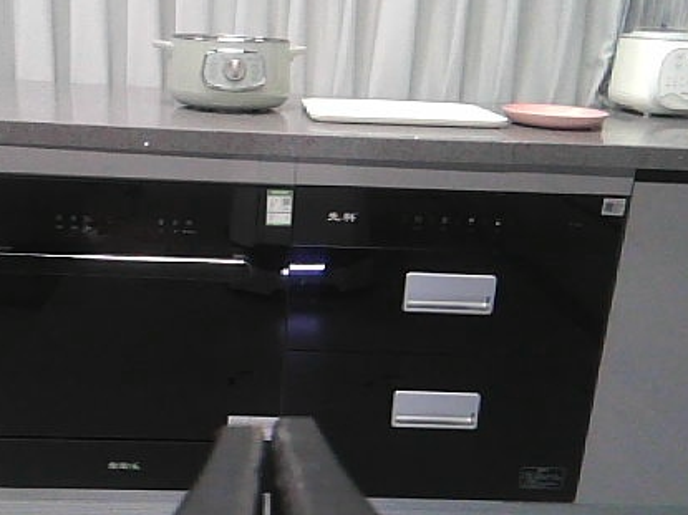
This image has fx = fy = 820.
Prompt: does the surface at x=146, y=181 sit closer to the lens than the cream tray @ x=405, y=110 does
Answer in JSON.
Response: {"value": true}

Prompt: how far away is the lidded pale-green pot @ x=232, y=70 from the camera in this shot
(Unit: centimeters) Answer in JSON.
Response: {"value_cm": 152.2}

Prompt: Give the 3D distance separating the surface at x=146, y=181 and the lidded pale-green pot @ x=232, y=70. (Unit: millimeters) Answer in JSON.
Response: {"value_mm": 287}

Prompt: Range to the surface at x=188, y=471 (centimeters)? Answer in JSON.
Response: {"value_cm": 157.2}

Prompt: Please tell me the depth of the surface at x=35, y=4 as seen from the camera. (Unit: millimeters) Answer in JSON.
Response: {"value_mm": 1873}

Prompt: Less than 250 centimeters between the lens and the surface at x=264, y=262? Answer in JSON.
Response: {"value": true}

